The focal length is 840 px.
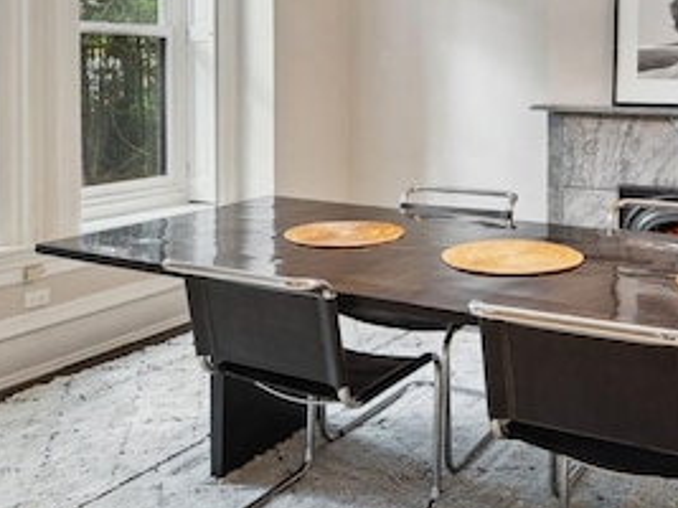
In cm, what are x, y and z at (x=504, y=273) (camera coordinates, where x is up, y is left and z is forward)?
(-5, -43, 217)

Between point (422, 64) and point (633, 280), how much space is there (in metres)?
2.89

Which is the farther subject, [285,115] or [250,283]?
[285,115]

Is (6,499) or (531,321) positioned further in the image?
(6,499)

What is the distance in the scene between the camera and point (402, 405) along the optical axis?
325 centimetres

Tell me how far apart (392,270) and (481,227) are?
0.62 m

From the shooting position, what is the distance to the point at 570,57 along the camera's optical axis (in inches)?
153

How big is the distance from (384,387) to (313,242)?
0.56m

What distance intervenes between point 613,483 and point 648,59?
6.60 ft

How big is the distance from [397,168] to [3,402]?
2338mm

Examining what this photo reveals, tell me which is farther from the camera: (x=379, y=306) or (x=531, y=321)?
(x=379, y=306)

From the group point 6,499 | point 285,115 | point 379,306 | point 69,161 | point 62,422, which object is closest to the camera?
point 379,306

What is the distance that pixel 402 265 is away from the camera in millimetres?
2324

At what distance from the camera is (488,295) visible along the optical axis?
6.58ft

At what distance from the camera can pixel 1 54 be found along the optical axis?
11.7 ft

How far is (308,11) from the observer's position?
464cm

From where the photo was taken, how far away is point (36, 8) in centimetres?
365

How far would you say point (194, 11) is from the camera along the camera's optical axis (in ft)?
14.9

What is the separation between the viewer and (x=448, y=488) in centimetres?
259

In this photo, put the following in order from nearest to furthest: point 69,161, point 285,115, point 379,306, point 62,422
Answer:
1. point 379,306
2. point 62,422
3. point 69,161
4. point 285,115

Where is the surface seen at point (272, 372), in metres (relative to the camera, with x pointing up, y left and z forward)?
(-0.29, 0.15, 2.26)

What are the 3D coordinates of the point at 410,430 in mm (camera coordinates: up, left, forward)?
(-605, -261, 3018)

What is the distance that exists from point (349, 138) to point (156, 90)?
3.73ft
